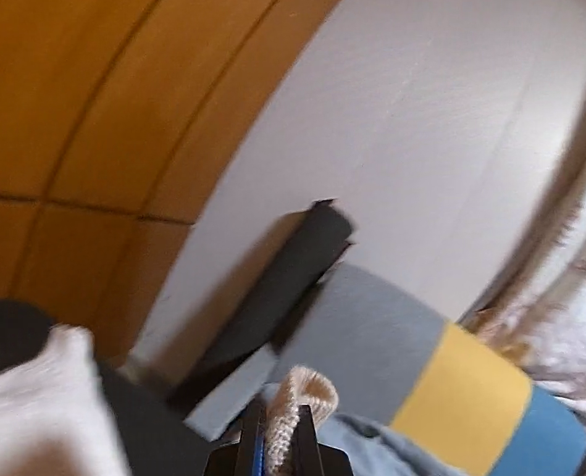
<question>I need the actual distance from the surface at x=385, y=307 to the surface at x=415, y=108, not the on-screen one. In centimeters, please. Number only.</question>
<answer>72.3</answer>
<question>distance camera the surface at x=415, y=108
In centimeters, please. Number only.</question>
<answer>125.6</answer>
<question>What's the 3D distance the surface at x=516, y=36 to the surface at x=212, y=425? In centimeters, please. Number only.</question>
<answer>170.5</answer>
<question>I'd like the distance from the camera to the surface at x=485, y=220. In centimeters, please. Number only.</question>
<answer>118.9</answer>
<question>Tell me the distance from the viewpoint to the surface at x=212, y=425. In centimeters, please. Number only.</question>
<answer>56.5</answer>
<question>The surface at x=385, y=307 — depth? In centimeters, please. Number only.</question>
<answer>102.9</answer>
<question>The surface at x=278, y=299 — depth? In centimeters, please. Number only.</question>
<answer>108.6</answer>
